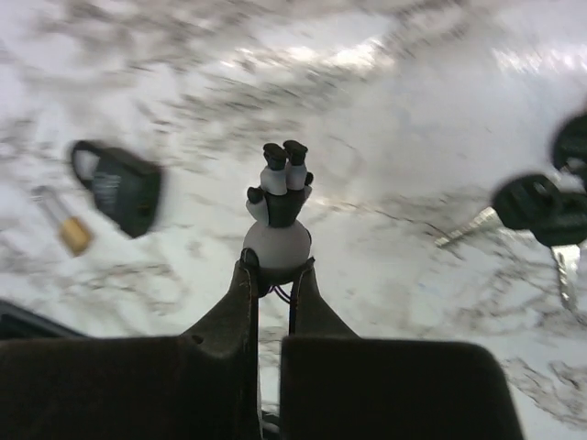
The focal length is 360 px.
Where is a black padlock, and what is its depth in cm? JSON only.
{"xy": [125, 182], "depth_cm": 25.2}
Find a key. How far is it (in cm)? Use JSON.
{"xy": [528, 201], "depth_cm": 17.6}
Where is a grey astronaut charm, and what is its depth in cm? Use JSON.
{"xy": [276, 247], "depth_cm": 13.0}
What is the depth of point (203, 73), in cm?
23.1
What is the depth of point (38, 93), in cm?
29.6
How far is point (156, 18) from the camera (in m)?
0.231
